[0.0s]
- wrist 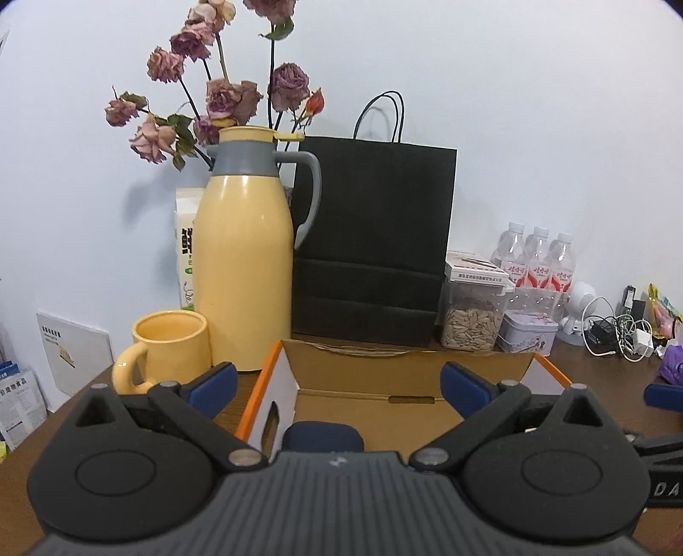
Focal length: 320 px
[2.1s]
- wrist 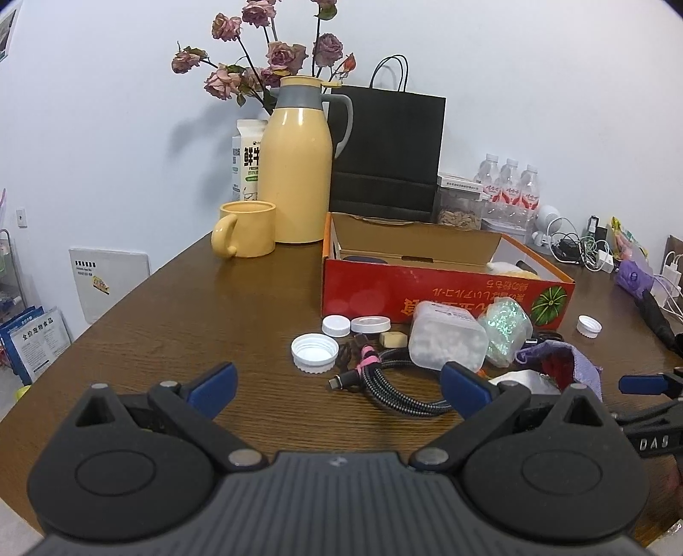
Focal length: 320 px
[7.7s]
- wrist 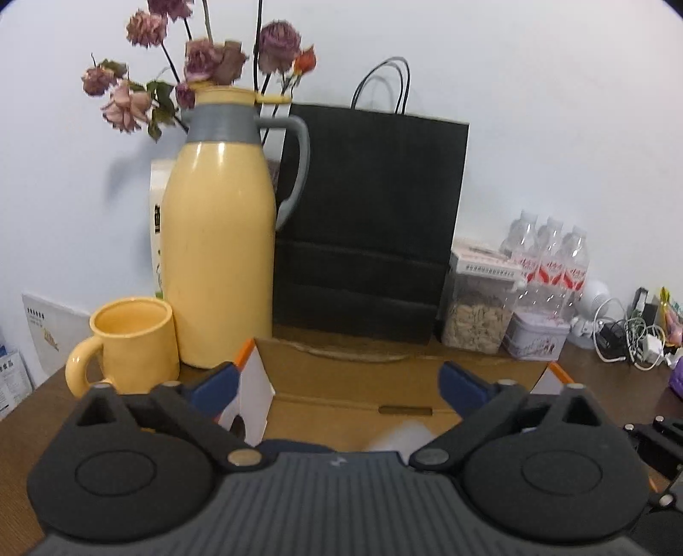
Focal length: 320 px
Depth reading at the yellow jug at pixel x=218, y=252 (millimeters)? roughly 307 mm
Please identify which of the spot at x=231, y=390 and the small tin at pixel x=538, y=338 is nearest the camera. the spot at x=231, y=390
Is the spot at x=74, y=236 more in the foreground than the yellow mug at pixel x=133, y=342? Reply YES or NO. NO
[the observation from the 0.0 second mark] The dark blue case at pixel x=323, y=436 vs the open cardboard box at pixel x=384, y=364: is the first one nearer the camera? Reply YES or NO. YES
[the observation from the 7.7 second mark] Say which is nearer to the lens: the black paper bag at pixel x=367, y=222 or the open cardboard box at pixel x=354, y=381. the open cardboard box
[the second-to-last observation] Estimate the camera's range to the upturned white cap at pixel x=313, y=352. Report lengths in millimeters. roughly 269 mm
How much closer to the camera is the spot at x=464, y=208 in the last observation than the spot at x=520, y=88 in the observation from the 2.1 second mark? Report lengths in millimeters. 114 mm
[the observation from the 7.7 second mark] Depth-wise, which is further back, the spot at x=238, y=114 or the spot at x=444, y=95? the spot at x=444, y=95
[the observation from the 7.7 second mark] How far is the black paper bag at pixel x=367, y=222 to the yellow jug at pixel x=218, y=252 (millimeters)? roughly 212 mm
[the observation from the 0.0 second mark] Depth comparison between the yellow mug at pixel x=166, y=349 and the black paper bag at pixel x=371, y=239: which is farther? the black paper bag
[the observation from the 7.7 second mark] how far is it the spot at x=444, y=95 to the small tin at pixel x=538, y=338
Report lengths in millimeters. roughly 432 mm
